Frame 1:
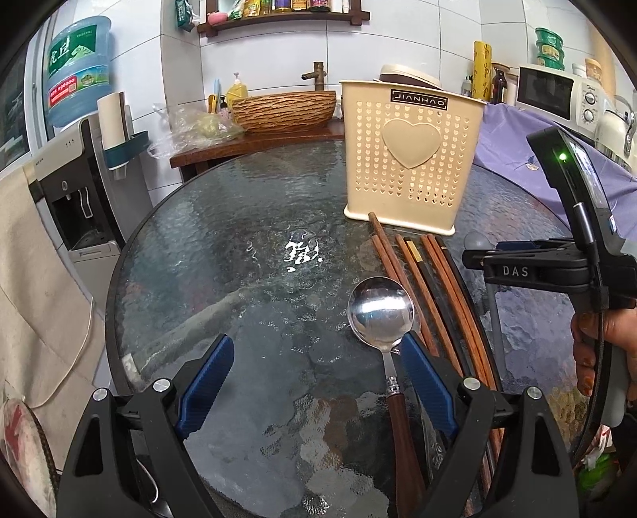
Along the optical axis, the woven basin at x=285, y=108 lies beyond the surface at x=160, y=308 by 18 inches.
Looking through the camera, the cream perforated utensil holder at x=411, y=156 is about 8 inches away.
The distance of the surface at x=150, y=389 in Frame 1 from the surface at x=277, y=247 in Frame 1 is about 8 inches.
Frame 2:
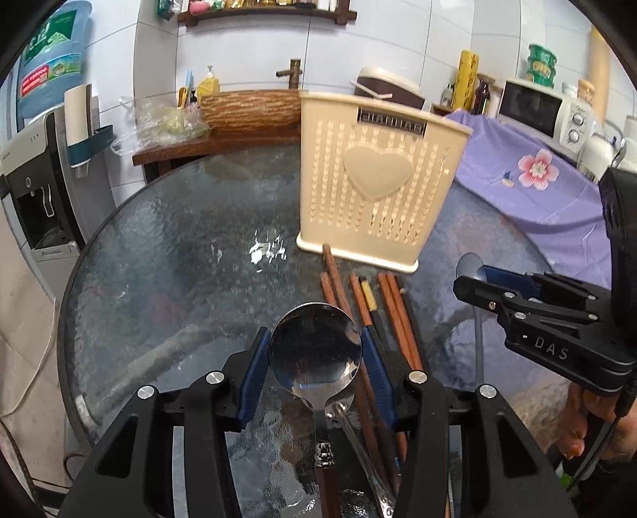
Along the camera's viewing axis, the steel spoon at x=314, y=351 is 4 inches out.
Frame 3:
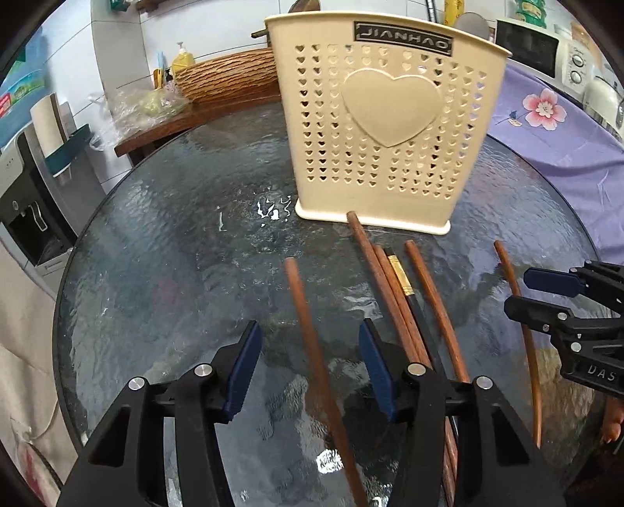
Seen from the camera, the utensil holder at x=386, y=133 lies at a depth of 5 inches.
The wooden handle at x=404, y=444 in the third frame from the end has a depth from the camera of 4 inches.
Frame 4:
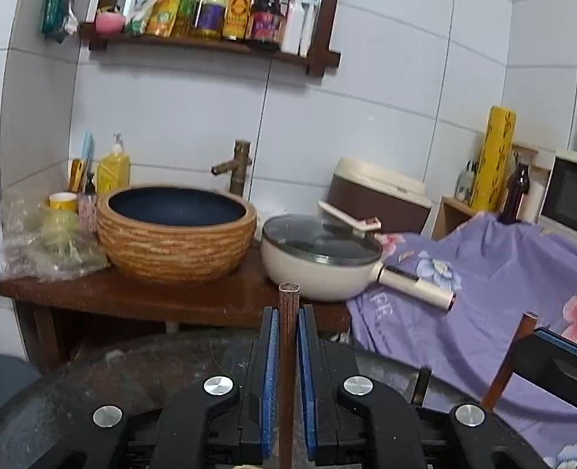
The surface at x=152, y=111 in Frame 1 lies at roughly 22 inches from the camera.
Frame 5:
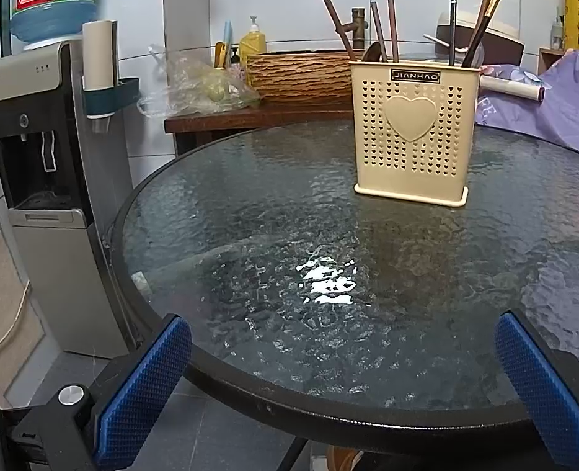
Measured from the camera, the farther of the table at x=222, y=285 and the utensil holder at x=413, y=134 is the utensil holder.
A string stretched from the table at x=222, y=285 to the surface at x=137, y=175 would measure 37 inches.
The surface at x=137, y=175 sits 44 inches from the camera.
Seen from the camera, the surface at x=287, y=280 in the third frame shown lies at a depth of 6 inches.
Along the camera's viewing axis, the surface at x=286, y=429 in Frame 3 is 4 inches out.
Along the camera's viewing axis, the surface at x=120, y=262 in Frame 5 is 14 inches out.
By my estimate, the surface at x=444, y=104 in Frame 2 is 38 inches from the camera.
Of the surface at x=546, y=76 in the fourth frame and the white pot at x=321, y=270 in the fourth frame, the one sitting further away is the surface at x=546, y=76 in the fourth frame.
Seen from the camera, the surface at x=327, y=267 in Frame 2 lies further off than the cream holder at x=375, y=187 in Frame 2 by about 2 inches.
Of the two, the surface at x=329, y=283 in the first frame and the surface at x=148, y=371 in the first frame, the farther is the surface at x=329, y=283 in the first frame.
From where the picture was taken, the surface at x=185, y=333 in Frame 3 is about 5 inches away.
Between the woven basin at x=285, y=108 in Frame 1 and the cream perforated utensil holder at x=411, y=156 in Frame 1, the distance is 24 inches.
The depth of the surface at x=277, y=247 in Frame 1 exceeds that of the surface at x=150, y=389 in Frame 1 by 7 inches.
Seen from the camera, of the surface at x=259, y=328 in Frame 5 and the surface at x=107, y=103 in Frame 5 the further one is the surface at x=107, y=103 in Frame 5.
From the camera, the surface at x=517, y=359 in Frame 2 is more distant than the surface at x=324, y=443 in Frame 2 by 3 inches.
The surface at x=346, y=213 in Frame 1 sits 11 inches from the camera.
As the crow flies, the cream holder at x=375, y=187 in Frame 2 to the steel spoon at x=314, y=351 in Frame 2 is 6 inches.
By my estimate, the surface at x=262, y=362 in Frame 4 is 4 inches from the camera.
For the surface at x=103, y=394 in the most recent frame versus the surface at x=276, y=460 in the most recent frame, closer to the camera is the surface at x=103, y=394 in the most recent frame.
